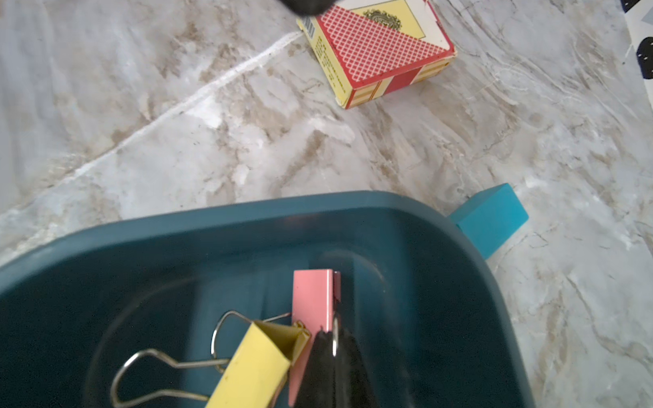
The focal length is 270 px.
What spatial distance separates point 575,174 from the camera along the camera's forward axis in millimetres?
218

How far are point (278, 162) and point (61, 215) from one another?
0.100 meters

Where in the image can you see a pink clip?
[314,297]

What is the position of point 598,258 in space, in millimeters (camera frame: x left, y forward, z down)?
(-212, 205, 39)

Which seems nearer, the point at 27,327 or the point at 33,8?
the point at 27,327

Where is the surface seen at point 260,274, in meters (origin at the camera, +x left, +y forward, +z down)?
(0.033, 0.136, 0.032)

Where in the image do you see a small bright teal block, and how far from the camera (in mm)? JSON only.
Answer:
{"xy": [489, 219], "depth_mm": 155}

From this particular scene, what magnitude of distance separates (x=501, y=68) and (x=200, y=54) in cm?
23.6

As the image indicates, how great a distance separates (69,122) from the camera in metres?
0.133

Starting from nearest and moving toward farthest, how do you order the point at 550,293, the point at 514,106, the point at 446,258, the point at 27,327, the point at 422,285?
1. the point at 27,327
2. the point at 446,258
3. the point at 422,285
4. the point at 550,293
5. the point at 514,106

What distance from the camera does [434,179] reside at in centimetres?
18.1

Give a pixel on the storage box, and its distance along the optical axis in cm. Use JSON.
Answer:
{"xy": [123, 243], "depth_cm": 7.4}

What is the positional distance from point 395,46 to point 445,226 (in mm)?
125

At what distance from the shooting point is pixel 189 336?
0.124 m

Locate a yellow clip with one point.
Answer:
(252, 376)

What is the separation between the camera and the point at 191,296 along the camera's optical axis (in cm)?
12.7

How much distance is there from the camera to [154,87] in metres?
0.147

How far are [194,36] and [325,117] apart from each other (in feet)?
0.290

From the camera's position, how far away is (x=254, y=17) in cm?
17.1

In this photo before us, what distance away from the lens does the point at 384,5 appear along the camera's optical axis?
0.175 metres

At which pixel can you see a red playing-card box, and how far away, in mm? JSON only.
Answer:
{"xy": [386, 44], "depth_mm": 167}

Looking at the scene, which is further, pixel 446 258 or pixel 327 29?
pixel 327 29
